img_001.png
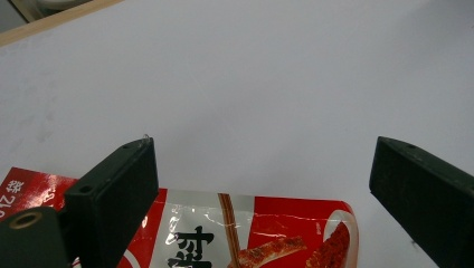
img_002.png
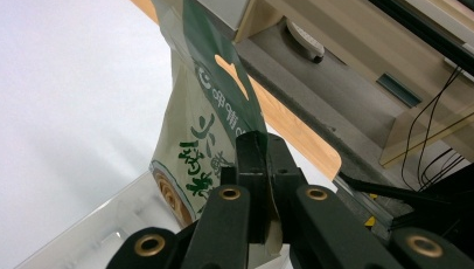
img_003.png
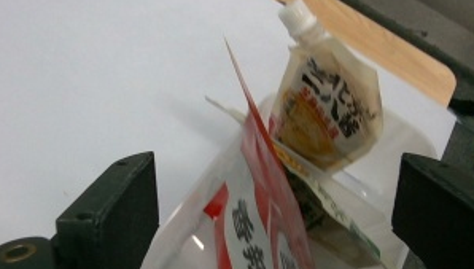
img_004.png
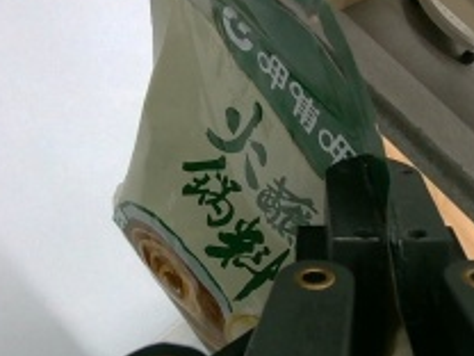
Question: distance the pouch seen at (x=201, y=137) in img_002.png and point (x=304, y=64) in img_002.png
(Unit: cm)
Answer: 177.6

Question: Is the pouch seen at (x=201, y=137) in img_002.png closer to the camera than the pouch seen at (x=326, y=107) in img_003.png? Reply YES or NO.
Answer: YES

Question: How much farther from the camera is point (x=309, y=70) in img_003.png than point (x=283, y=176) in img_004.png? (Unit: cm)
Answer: 11.0

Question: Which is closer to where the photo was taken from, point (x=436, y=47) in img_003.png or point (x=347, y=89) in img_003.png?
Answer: point (x=347, y=89) in img_003.png

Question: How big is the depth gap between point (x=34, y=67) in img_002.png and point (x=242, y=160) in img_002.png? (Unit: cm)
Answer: 23.6

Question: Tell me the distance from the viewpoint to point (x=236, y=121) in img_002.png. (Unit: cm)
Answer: 11.5

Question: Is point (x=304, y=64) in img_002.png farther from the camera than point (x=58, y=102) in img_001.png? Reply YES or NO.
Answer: YES

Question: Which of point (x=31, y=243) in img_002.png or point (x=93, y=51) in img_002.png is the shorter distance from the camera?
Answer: point (x=31, y=243) in img_002.png

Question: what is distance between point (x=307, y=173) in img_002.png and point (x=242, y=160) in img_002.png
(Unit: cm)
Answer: 32.5

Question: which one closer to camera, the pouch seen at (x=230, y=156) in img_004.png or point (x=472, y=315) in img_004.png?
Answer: point (x=472, y=315) in img_004.png

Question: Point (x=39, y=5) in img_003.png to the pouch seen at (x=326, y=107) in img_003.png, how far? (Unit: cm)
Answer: 32.6

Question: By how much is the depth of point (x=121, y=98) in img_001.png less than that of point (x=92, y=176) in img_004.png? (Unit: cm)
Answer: 15.5

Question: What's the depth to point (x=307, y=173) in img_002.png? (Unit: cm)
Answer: 39.0

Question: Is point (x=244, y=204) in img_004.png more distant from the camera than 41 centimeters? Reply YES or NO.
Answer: NO

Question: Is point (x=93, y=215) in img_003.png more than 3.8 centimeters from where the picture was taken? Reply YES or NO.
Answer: YES

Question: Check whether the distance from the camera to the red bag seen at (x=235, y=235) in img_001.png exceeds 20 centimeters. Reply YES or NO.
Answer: NO

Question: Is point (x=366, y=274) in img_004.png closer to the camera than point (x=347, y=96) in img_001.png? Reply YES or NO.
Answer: YES

